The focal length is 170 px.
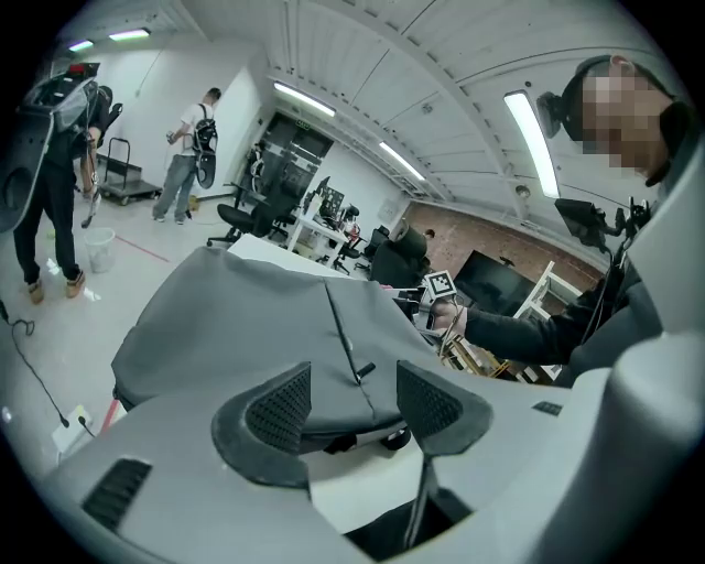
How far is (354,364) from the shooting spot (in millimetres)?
204

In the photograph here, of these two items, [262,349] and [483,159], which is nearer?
[262,349]

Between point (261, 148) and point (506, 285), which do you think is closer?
point (506, 285)

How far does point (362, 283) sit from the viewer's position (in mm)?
393

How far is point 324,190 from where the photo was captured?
5.676 ft

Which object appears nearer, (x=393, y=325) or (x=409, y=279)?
(x=393, y=325)

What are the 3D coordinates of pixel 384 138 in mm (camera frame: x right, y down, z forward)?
(632, -2948, 2786)

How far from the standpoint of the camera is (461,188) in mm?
3181

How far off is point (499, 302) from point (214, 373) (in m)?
2.866

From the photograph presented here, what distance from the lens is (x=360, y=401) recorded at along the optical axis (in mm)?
161

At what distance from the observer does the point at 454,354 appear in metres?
2.217

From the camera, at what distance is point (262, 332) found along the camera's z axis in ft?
0.590

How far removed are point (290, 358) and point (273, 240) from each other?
3.012 metres

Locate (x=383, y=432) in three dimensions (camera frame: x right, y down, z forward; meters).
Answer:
(0.034, 0.175, 0.152)

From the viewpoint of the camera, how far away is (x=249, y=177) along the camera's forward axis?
3.645 meters

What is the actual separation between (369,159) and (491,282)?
4.308 meters

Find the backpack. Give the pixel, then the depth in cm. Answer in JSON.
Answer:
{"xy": [255, 321], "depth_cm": 18.7}

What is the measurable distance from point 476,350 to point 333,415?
108.10 inches
